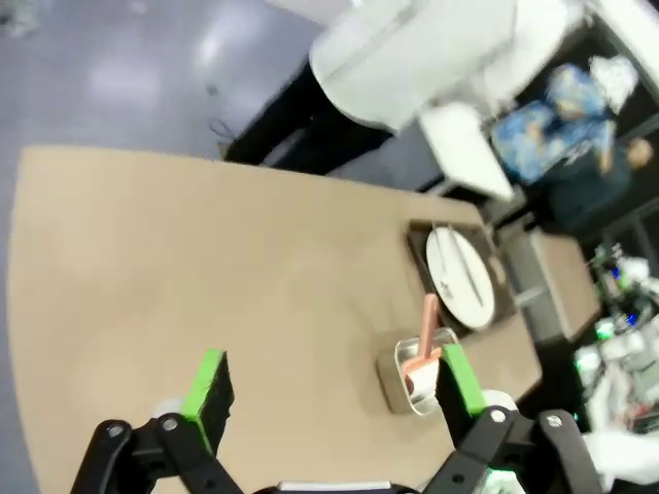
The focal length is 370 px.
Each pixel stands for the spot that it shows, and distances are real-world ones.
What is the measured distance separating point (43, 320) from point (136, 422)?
155mm

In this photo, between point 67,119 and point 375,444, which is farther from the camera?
point 67,119

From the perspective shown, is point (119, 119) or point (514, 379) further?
point (119, 119)

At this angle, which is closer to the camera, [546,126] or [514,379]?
[514,379]

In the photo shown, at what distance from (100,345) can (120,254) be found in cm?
11.8

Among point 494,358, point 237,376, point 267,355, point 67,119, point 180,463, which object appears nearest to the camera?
point 180,463

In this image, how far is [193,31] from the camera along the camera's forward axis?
192.8cm

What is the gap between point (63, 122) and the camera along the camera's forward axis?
119.4 centimetres

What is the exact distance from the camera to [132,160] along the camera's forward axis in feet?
1.567

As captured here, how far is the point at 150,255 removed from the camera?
445mm

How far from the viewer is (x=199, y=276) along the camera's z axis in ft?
1.568

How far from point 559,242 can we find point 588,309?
0.503 metres

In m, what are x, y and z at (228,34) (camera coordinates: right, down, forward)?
(-0.667, -1.447, 2.126)

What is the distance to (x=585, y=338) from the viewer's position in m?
1.829

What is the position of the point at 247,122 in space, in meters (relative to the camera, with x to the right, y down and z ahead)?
(-0.431, -0.690, 1.878)

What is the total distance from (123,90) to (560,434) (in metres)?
1.894

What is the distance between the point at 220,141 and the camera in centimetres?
170.5

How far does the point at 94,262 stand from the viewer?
392 mm

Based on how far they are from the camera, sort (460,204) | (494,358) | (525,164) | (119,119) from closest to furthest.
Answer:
(494,358)
(460,204)
(119,119)
(525,164)

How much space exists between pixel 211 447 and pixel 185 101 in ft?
6.189

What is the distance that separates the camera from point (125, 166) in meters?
0.467

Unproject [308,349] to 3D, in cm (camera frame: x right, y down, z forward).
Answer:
(-3.0, 14.1, 53.3)

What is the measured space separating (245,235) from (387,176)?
2.082 metres
